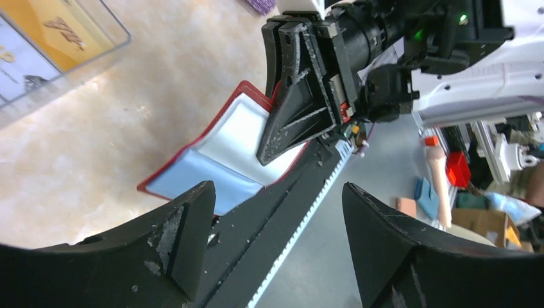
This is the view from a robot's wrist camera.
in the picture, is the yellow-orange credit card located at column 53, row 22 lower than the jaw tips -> no
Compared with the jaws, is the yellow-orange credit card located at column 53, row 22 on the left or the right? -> left
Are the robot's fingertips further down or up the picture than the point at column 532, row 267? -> up
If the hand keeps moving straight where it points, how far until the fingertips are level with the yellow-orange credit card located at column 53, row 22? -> 6.8 in
